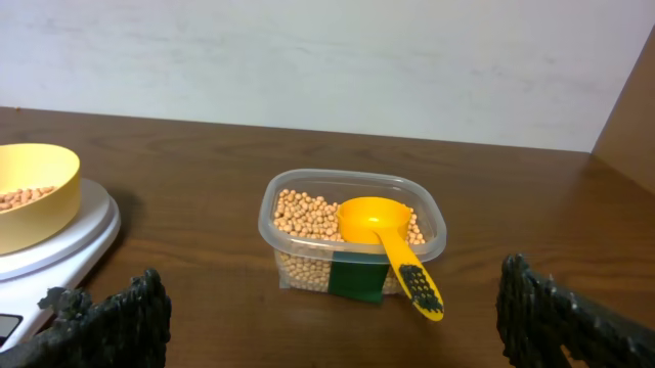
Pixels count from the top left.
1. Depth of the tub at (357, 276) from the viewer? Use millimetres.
From where the picture was taken, the tub at (357, 276) is about 274 millimetres away.
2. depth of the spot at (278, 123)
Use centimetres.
Relative to the camera, the spot at (278, 123) sits at a depth of 61.3 centimetres.
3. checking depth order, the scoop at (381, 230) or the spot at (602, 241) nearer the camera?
Checking the scoop at (381, 230) against the spot at (602, 241), the one with less depth is the scoop at (381, 230).
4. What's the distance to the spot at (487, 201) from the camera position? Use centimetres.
In camera coordinates, the spot at (487, 201) has a depth of 46.2 centimetres.
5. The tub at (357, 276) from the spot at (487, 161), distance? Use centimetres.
The distance from the tub at (357, 276) to the spot at (487, 161) is 41.1 centimetres.
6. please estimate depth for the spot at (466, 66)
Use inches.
From where the picture was taken, the spot at (466, 66) is about 22.6 inches away.
